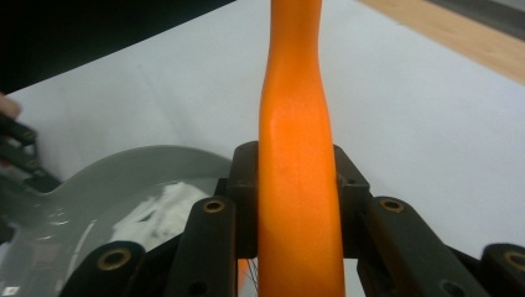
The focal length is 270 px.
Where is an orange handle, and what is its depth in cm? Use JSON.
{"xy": [300, 223], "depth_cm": 7.3}
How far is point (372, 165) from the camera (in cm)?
22.4
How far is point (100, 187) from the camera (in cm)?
23.4
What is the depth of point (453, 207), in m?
0.198
